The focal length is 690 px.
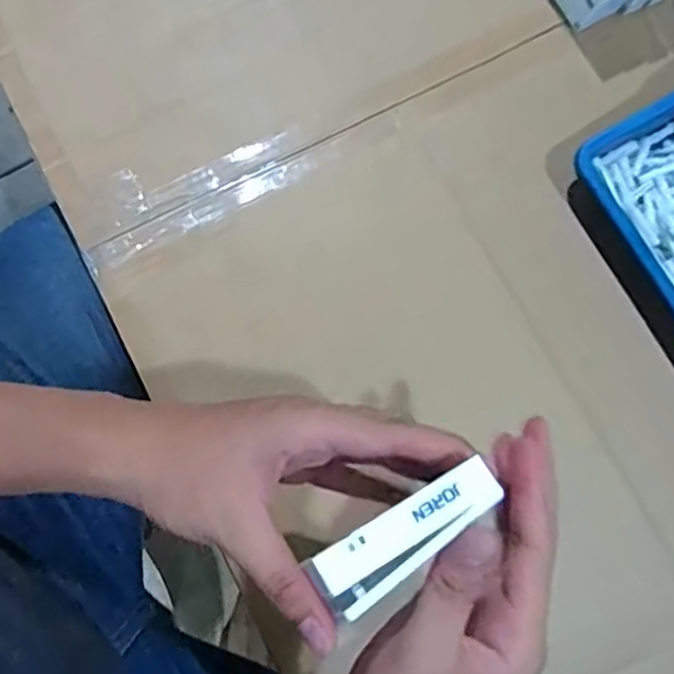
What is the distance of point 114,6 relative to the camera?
1.764 ft

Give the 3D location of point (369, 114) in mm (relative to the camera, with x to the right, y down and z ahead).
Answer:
(25, -175, 540)

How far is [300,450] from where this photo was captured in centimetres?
31.8

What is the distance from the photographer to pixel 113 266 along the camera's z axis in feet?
1.631

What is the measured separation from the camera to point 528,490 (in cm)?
33.8

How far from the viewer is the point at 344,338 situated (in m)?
0.496

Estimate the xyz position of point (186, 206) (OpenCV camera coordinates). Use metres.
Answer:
(-0.115, -0.099, 0.516)

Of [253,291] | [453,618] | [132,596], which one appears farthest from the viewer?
[253,291]

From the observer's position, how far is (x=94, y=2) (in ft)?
1.757

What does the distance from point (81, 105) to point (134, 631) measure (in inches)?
15.18

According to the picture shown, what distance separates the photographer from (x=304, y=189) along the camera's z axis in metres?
0.523

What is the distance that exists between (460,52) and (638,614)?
1.421 feet

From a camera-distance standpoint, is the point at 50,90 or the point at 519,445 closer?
the point at 519,445

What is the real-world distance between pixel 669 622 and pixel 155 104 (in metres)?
0.530

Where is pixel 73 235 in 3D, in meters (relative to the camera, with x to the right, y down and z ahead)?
(-0.195, -0.076, 0.498)

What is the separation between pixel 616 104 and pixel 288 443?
1.326 feet

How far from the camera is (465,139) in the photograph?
544 millimetres

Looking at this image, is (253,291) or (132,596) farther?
(253,291)

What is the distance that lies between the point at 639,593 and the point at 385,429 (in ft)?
0.993

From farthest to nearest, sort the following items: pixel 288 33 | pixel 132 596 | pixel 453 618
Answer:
pixel 288 33
pixel 132 596
pixel 453 618

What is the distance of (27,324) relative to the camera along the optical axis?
0.467 meters

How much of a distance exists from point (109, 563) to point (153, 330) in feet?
0.512
